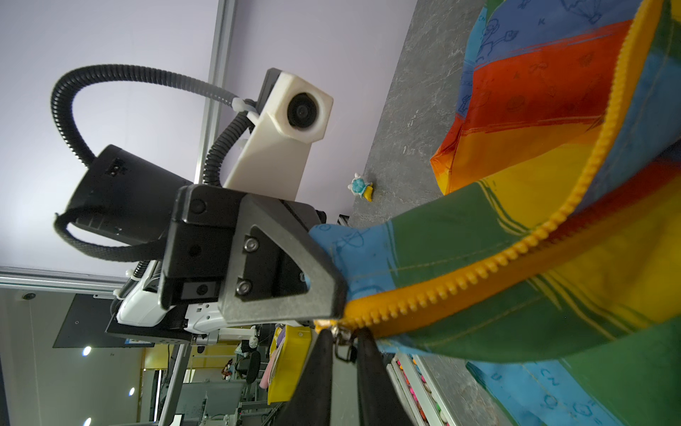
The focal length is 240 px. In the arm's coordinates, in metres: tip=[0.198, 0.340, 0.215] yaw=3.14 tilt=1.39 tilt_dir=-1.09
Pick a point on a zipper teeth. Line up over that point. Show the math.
Zipper teeth: pixel (381, 314)
Where the gripper would land: (386, 344)
Offset right in the picture ≈ 0.020 m (measured parallel to the ground, though from here the point appears left of the landing spot)
Offset up in the picture ≈ 0.006 m
Picture right, in the arm's axes = (cos(yaw), sin(yaw)) = (cos(3.14), sin(3.14)) = (-1.000, 0.002)
Picture up, in the arm's axes = (-sin(yaw), cos(yaw)) = (-0.002, -1.000)
Move = offset right × picture right + offset up × picture up = 0.020 × (-1.000, 0.002) + 0.006 × (-0.002, -1.000) = (-0.020, -0.006) m
Goal = tip + move = (0.198, 0.340) + (-0.020, -0.006) = (0.178, 0.334) m
Length of the move = √((-0.020)² + (-0.006)²) = 0.021 m
Lined up before moving (within 0.02 m)? 0.021 ≥ 0.02, so no
